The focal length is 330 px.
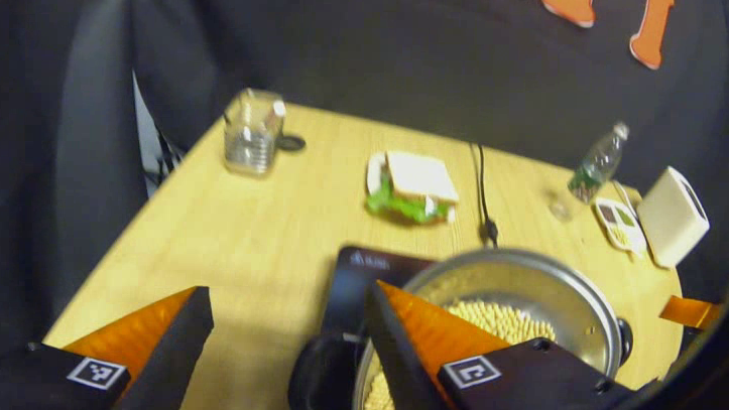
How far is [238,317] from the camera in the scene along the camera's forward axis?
297 mm

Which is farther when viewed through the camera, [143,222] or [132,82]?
[132,82]

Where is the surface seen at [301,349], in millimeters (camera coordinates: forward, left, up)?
(293, 52, -167)

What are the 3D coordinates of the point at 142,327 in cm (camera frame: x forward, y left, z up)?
(9.2, 7.6, -5.7)

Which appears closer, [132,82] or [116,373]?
[116,373]

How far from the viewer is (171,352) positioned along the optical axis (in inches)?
3.44

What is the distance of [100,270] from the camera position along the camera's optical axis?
270mm

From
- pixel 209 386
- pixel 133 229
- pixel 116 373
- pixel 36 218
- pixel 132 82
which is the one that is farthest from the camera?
pixel 132 82

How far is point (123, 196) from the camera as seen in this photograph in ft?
2.266

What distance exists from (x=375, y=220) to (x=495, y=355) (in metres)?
0.383

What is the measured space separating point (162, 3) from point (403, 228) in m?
0.701

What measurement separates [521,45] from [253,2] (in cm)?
55.3

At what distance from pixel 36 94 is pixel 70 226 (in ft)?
1.210

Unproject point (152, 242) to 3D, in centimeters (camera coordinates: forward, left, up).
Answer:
(32.6, 24.7, -6.2)

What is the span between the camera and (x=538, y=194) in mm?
633

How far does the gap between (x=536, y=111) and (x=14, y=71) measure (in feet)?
3.463

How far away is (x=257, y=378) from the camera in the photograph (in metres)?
0.255

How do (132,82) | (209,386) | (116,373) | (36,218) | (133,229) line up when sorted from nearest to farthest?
1. (116,373)
2. (209,386)
3. (133,229)
4. (36,218)
5. (132,82)

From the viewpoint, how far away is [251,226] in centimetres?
39.7

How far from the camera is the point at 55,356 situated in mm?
53

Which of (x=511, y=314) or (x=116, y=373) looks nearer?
(x=116, y=373)

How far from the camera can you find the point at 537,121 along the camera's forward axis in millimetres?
659

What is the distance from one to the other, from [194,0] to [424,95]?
1.819 feet
